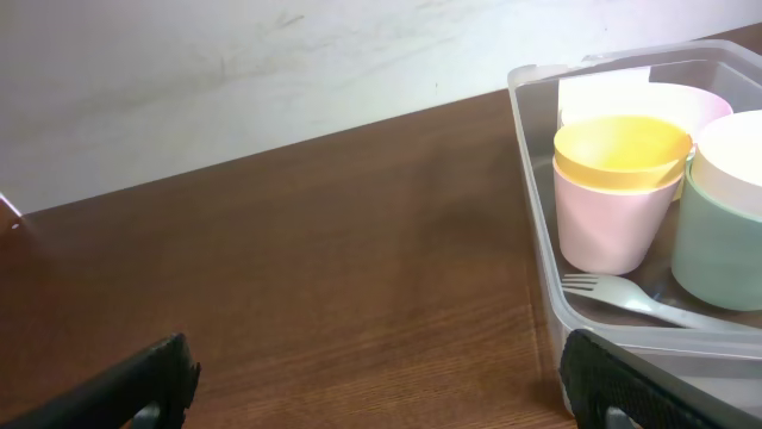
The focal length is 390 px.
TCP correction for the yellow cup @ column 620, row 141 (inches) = 6.5 right, 0.1 up
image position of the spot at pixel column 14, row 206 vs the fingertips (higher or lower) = higher
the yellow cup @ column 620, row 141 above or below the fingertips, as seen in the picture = above
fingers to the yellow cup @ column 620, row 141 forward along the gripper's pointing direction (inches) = 7.5
